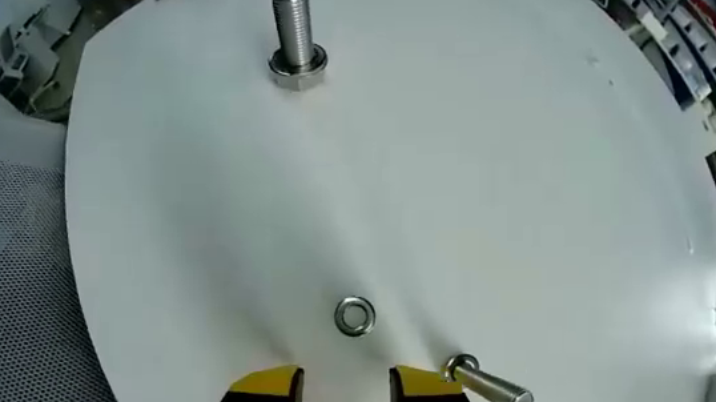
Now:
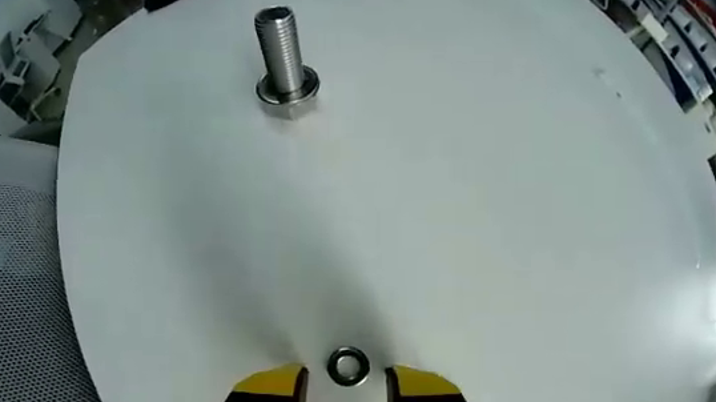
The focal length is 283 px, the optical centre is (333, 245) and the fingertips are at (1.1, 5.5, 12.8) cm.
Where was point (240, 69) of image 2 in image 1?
[250, 47]
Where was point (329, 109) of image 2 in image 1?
[335, 84]
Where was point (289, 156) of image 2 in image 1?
[296, 130]
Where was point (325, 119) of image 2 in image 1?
[331, 93]
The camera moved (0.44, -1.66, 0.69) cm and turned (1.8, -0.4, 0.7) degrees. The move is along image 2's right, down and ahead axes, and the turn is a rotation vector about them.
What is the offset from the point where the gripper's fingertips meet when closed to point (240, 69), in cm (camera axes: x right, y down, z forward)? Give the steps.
In image 1: (250, 47)
Lens distortion: too large to triangulate
Estimated depth ≈ 16.6 cm
Right of the camera ≈ -6.7 cm
Down from the camera ≈ -12.6 cm
From the fingertips = (right, down, depth) − fingertips = (-6.7, -12.6, 16.6) − (1.1, 5.5, 12.8) = (-7.8, -18.1, 3.8) cm
Is that point where the fingertips would close? no
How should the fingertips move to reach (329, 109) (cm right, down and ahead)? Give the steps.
In image 1: (335, 84)
Lens distortion: too large to triangulate
Estimated depth ≈ 15.3 cm
Right of the camera ≈ -0.2 cm
Down from the camera ≈ -8.0 cm
From the fingertips = (right, down, depth) − fingertips = (-0.2, -8.0, 15.3) − (1.1, 5.5, 12.8) = (-1.3, -13.5, 2.5) cm
Is that point where the fingertips would close? no
